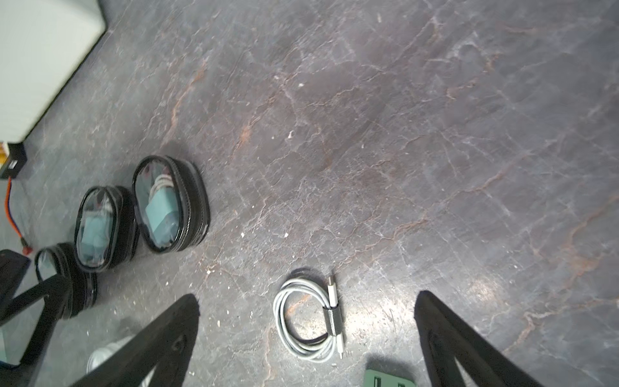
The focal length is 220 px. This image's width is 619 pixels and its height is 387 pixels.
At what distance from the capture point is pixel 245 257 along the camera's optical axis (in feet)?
0.781

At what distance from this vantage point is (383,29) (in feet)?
0.628

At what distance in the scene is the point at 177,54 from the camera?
0.279m

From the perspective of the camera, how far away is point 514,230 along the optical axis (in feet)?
0.516

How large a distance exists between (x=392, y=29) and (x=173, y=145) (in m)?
0.274

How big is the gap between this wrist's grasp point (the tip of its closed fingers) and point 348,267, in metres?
0.112

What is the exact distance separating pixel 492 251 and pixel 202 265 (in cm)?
28.3

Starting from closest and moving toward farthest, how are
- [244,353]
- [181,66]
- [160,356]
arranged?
[160,356], [244,353], [181,66]

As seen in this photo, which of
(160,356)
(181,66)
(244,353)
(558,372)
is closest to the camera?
(160,356)

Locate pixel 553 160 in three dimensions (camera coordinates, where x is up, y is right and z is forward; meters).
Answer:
(0.018, 0.174, 0.150)

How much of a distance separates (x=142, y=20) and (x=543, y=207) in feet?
1.588

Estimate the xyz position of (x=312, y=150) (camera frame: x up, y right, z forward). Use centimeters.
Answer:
(3.4, 0.8, 21.3)

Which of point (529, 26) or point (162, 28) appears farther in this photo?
point (162, 28)

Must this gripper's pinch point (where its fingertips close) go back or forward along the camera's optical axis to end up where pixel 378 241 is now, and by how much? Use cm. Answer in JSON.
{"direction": "forward", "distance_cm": 9.5}

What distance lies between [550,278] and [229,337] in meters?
0.290

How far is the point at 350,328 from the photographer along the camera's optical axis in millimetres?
197

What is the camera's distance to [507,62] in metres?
0.160

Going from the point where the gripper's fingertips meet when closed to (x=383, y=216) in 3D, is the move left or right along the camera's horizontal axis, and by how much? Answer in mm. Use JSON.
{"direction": "right", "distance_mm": 69}

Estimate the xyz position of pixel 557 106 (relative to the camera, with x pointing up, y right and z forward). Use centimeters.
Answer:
(5.2, 17.6, 15.0)

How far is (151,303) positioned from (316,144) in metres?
0.295

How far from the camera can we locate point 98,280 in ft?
1.091

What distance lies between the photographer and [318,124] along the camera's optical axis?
211mm

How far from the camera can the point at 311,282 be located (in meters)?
0.205

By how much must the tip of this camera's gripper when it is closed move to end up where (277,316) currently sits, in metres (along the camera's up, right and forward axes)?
(-0.069, -0.027, 0.120)

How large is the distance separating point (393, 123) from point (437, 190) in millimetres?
63

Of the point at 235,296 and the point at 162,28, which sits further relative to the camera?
the point at 162,28

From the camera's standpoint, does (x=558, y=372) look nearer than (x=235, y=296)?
Yes
